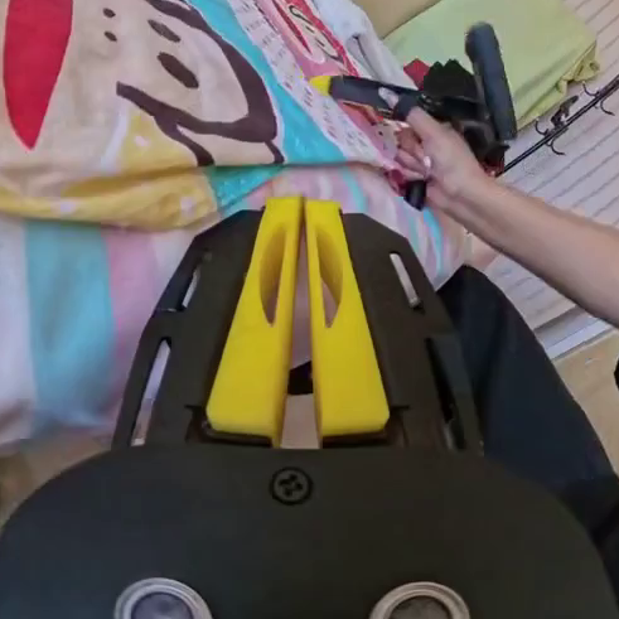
**Question:** Could you estimate how far point (53, 119) is from the camera (inches)? Answer in a sentence.
**Answer:** The depth is 3.3 inches.

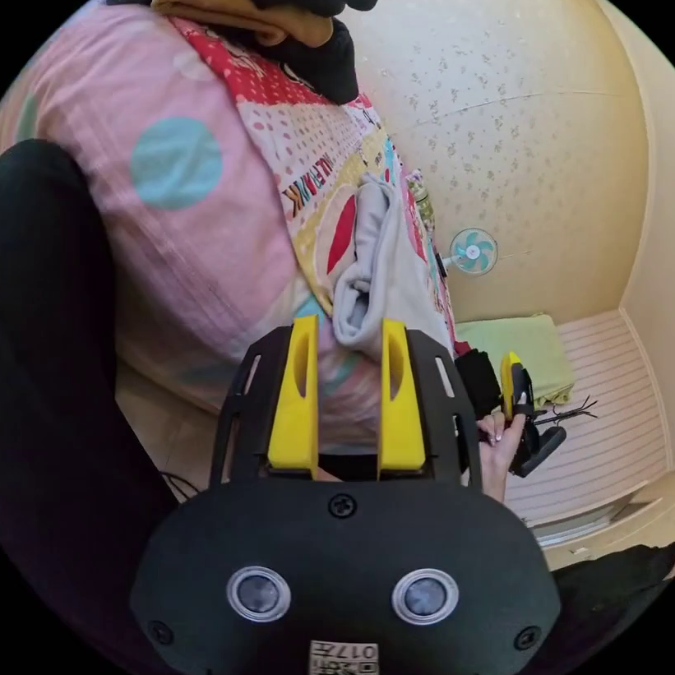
**Question:** Could you estimate how far point (441, 247) is from the camera (inches)? Answer in a sentence.
**Answer:** The depth is 72.0 inches.

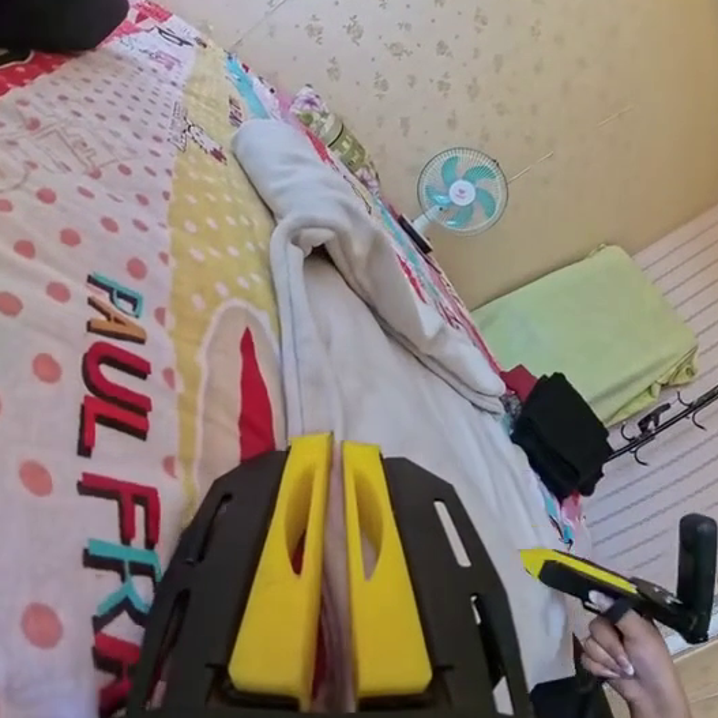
**Question:** Could you estimate how far point (371, 605) is from the camera (inches)? Answer in a sentence.
**Answer:** The depth is 2.6 inches.

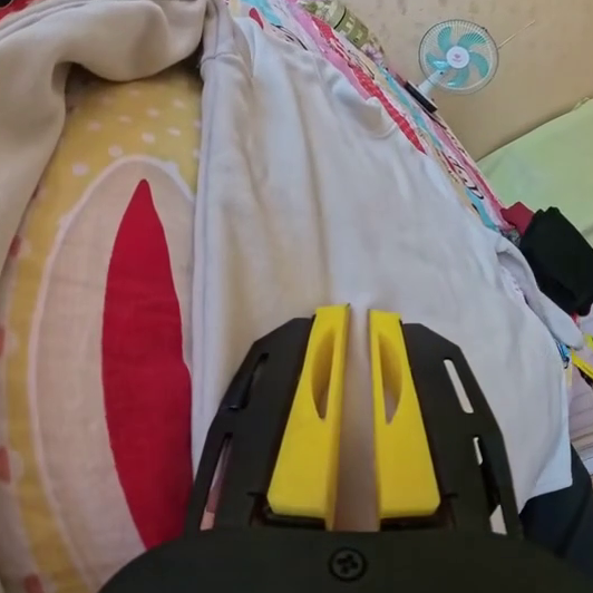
**Question:** Could you estimate how far point (307, 474) is from the camera (inches)? Answer in a sentence.
**Answer:** The depth is 2.6 inches.

